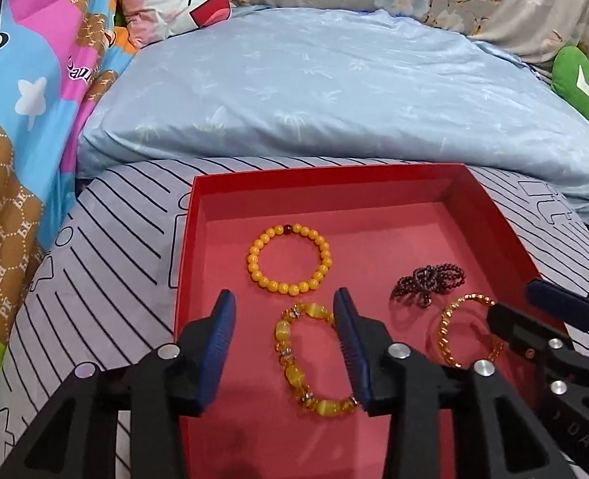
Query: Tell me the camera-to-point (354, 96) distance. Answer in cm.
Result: About 34.5 centimetres.
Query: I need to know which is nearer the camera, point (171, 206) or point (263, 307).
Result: Point (263, 307).
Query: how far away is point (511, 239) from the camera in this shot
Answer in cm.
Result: About 18.7 centimetres.
